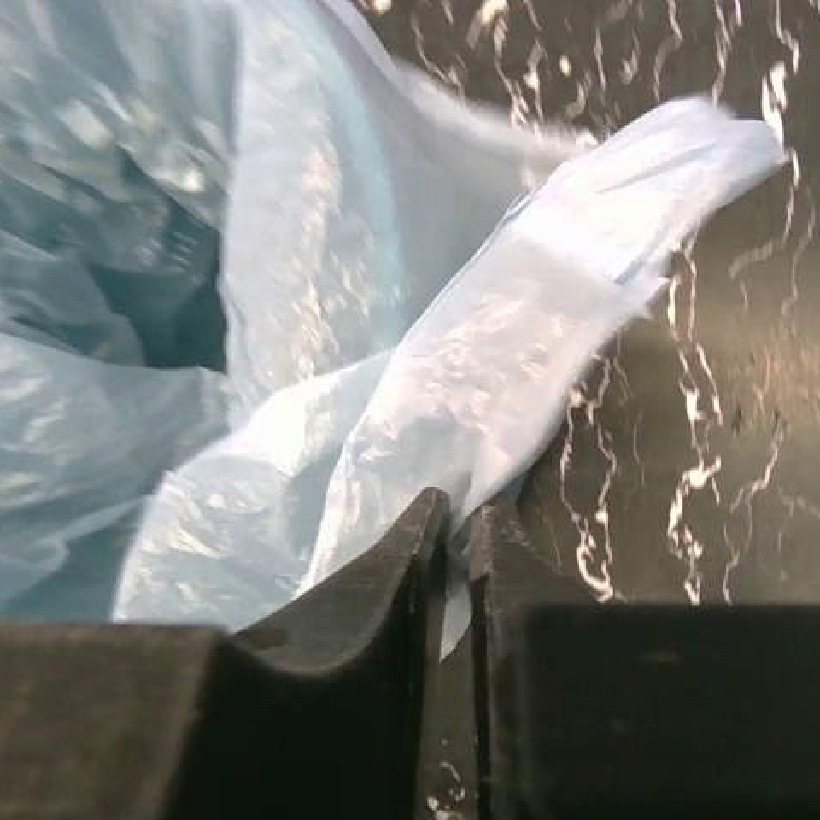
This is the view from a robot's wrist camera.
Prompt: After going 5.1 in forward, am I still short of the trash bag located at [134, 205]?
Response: Yes

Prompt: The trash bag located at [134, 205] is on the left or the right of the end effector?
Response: Left

